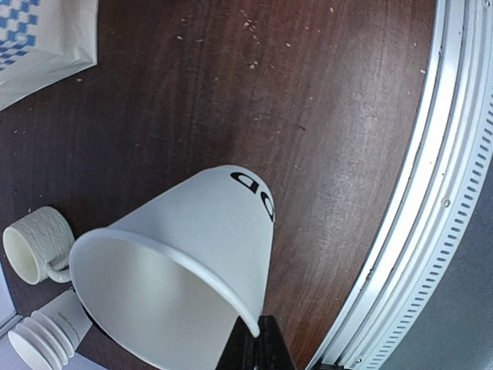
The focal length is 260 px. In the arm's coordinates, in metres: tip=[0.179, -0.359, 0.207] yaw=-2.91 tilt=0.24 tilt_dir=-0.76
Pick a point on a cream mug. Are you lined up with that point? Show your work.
Cream mug: pixel (35, 243)
Going straight down, the gripper lands at: (279, 201)
Offset right in the image ≈ -0.313 m
Offset up in the image ≈ -0.052 m
Image right, in the arm's axes = (cos(yaw), sin(yaw)) = (cos(-2.91), sin(-2.91)) = (-0.973, -0.230)
Image up, in the arm's axes = (-sin(yaw), cos(yaw)) = (0.230, -0.973)
Move = offset right * image right + offset up * image up = -0.313 * (-0.973, -0.230) + (-0.052) * (0.230, -0.973) = (0.293, 0.123) m
New position = tip + move = (0.179, -0.359) + (0.293, 0.123) = (0.472, -0.236) m
Length of the move = sqrt(0.293^2 + 0.123^2) = 0.318 m
Lined up (within 0.02 m)? 0.318 >= 0.02, so no
